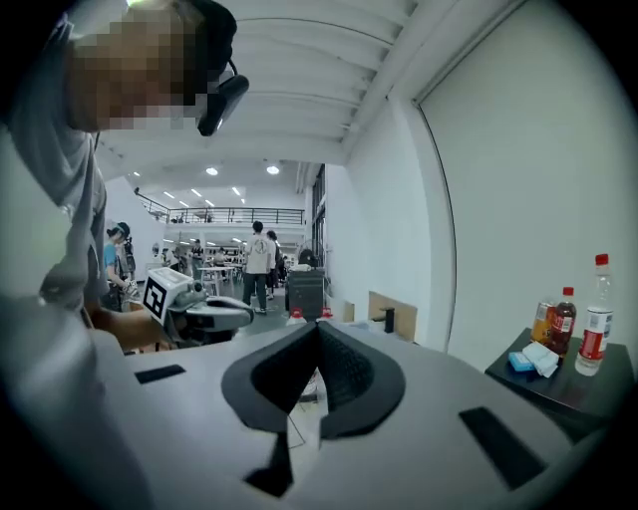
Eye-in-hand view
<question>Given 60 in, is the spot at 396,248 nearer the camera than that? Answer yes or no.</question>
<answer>Yes.</answer>
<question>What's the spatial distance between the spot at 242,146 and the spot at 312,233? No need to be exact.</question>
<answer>Roughly 98 in.</answer>
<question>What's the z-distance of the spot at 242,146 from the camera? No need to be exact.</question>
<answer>It's 63 in away.</answer>
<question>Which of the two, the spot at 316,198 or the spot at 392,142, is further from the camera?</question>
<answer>The spot at 316,198, by depth.</answer>
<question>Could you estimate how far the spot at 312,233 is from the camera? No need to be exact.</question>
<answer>149 in from the camera.</answer>
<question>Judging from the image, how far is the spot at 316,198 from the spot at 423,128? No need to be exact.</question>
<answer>Somewhere around 117 in.</answer>
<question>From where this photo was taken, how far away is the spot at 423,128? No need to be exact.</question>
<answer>Close to 31 in.</answer>
